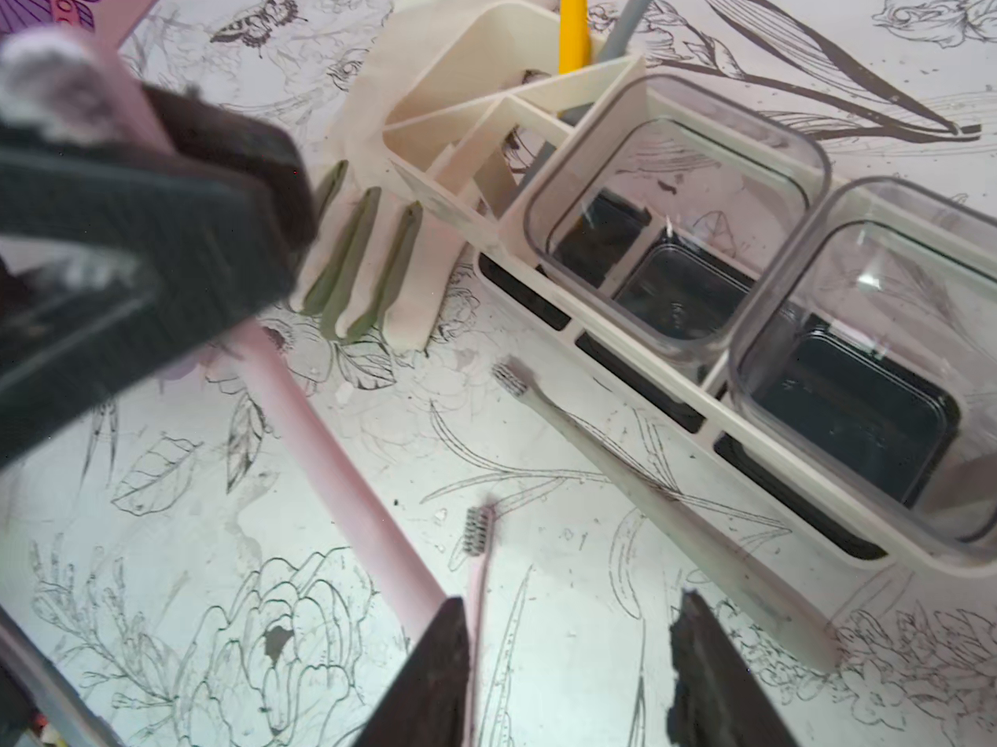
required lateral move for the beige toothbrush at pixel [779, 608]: right
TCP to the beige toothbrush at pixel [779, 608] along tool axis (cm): 7.7
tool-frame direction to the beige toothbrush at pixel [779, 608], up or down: down
